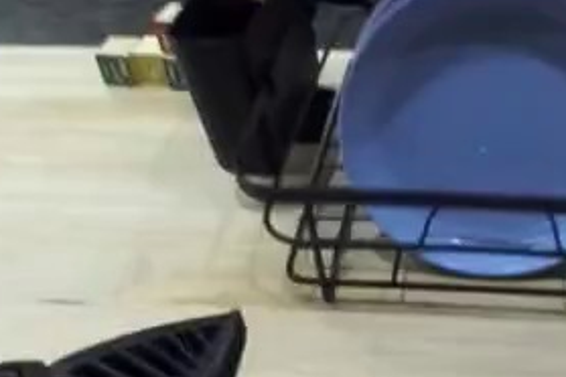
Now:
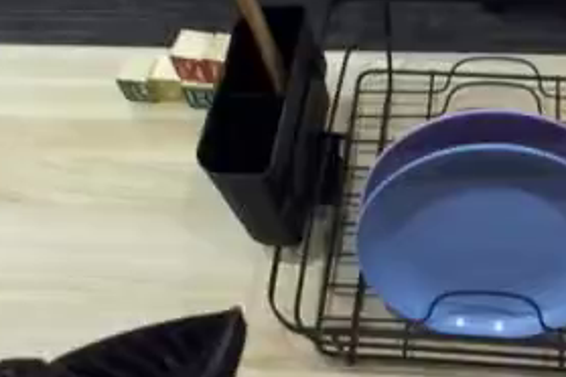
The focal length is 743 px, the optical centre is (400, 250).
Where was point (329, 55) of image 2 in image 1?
[322, 53]
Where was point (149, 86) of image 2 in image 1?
[129, 63]
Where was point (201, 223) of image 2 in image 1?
[169, 179]
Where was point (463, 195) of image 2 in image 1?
[464, 70]
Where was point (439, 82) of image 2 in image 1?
hidden
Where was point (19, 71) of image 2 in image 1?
out of view
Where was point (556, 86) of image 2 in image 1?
hidden
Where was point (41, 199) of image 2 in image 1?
out of view
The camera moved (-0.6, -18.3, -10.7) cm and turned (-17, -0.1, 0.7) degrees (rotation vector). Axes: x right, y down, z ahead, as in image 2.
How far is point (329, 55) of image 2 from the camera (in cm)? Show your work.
Same point in image 1: (322, 53)
Lens distortion: small
Without the rotation = (322, 53) rotated by (17, 0.1, -0.7) degrees = (308, -210)
Shift in y = -210 - 55 = -265 px
Pixels from centre = -210 - 250 = -460 px
Depth = (focal length * move down - pixels from centre * move ahead) / shift = (743 * (-18.3) - (-460) * (-10.7)) / (-265) = (-13596.9 - 4922) / (-265) = -18518.9 / (-265) = 69.9 cm
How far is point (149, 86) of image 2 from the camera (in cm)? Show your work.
Same point in image 1: (129, 63)
Lens distortion: small
Without the rotation = (129, 63) rotated by (17, 0.1, -0.7) degrees = (91, -194)
Shift in y = -194 - 86 = -280 px
Pixels from centre = -194 - 250 = -444 px
Depth = (focal length * move down - pixels from centre * move ahead) / shift = (743 * (-18.3) - (-444) * (-10.7)) / (-280) = (-13596.9 - 4750.8) / (-280) = -18347.7 / (-280) = 65.5 cm
